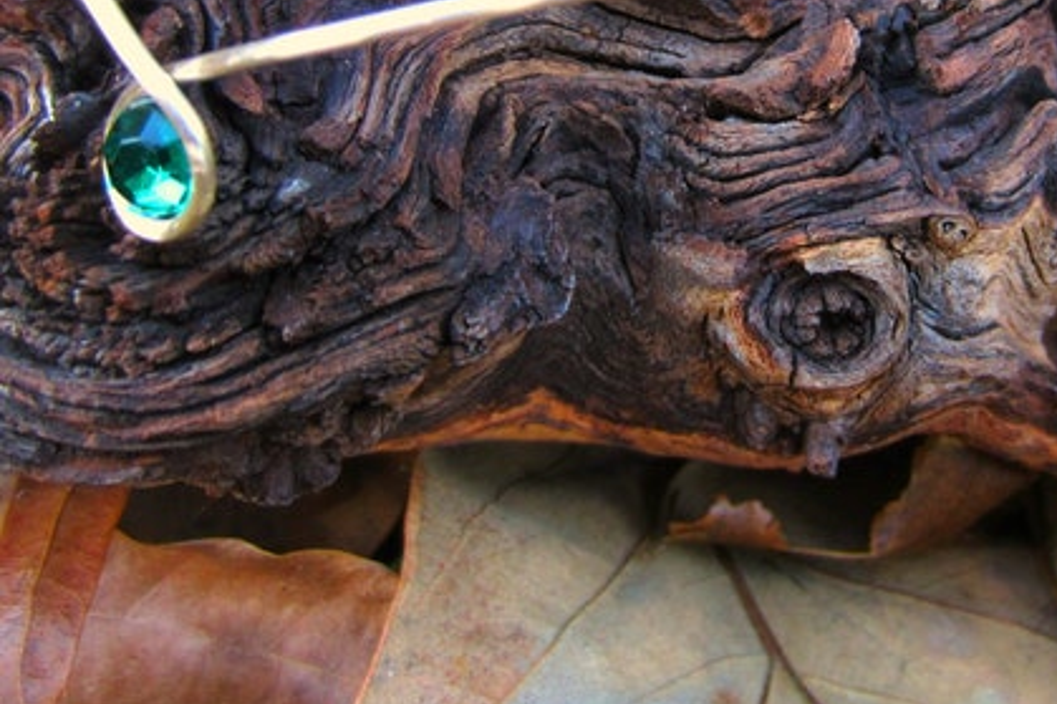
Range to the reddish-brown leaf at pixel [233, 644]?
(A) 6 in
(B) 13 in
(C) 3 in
(A)
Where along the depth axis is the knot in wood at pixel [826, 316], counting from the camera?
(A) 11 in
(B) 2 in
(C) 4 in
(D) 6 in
(D)
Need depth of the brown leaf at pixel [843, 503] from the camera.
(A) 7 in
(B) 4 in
(A)
